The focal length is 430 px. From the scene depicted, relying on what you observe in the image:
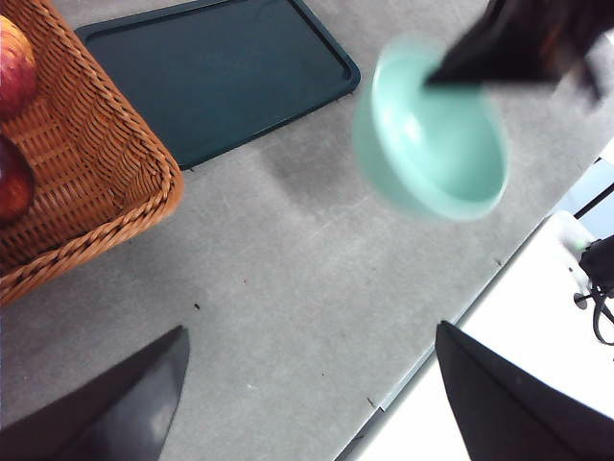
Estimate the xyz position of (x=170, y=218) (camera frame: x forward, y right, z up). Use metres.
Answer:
(0.357, -0.118, 0.010)

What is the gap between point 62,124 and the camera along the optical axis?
1.128 ft

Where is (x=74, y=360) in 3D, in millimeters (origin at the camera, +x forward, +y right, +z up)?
(292, -160, -86)

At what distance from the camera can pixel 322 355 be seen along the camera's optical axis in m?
0.357

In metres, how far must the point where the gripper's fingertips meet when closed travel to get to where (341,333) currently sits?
0.255

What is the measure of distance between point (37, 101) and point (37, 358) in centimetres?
19.9

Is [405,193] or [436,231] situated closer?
[405,193]

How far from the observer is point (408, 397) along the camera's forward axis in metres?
0.371

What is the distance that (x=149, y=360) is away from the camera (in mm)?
99

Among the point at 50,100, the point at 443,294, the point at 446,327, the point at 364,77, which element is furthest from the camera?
the point at 364,77

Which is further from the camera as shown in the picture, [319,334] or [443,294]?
[443,294]

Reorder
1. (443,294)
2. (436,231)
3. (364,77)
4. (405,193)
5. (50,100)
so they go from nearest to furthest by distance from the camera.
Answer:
(405,193)
(50,100)
(443,294)
(436,231)
(364,77)

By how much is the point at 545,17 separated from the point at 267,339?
0.291 m

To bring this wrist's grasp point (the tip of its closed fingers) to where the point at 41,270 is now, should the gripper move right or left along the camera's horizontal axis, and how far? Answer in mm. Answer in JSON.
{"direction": "left", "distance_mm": 158}

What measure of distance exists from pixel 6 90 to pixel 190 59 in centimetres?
17.7

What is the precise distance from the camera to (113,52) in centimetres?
39.8

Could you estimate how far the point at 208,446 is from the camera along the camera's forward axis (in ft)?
0.986

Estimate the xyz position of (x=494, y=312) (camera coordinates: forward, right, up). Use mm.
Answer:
(441, 182, -82)

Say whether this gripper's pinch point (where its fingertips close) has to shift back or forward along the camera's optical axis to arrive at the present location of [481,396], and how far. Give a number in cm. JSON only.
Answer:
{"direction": "back", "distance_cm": 2.9}

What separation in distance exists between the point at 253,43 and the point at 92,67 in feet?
0.648

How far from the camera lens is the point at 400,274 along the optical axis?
419 mm

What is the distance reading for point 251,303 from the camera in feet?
1.158

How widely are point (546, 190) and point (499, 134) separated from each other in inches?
9.63

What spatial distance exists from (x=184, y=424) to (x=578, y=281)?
0.447 meters

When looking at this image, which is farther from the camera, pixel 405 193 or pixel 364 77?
pixel 364 77

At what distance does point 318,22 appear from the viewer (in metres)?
0.514

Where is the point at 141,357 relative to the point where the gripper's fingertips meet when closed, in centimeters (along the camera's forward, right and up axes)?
(-2.2, -4.1, 0.0)
